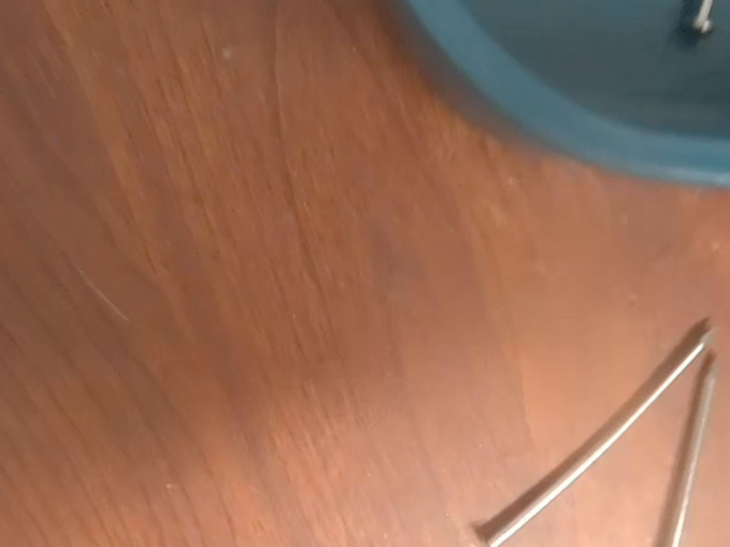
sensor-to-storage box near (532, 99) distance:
9.8 centimetres.
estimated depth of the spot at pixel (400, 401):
16.8 centimetres.
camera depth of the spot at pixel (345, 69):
16.5 centimetres.
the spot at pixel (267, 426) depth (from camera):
16.7 centimetres.
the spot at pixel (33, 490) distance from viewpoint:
16.7 centimetres.
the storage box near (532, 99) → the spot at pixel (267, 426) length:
9.9 centimetres.
